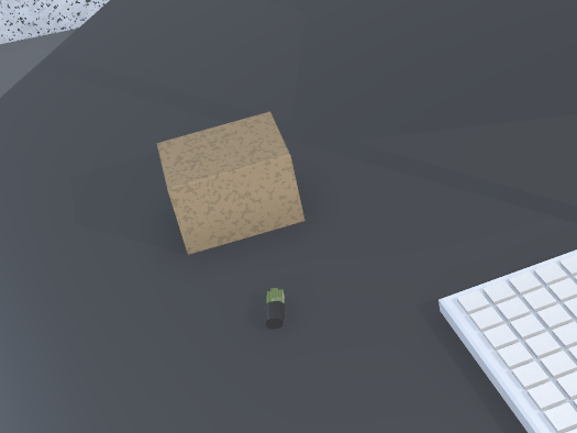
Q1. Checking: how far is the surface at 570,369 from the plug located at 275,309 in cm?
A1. 20.7 cm

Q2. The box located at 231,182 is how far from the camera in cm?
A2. 75.1 cm

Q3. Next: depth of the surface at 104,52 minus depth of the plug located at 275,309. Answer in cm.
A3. 44.5 cm

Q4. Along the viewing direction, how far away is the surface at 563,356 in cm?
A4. 59.3 cm

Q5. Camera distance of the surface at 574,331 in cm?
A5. 60.9 cm

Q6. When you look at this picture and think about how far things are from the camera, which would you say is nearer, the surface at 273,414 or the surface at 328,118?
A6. The surface at 273,414

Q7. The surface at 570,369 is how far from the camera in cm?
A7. 58.4 cm

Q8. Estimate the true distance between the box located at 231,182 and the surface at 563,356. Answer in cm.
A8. 28.5 cm

